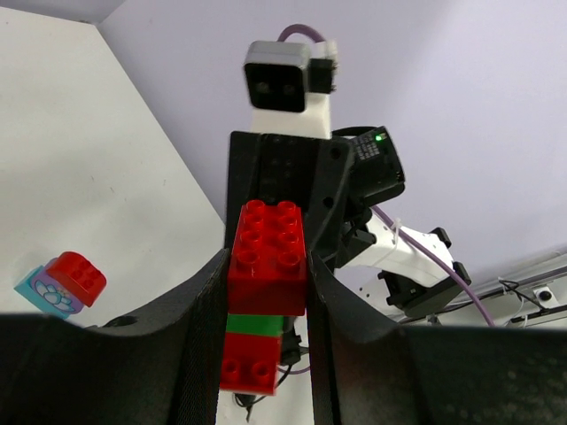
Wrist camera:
Please report the distance between the lens and the point at 43,25. I'd say 605 mm.
Quick sanity check: the red brick at 267,237 more than 94 mm out from the camera? Yes.
Find the distance between the point at 143,284 and the camera. 559 mm or so.
Estimate the distance that separates the red brick at 267,237 and the point at 44,27. Estimated: 704 mm.
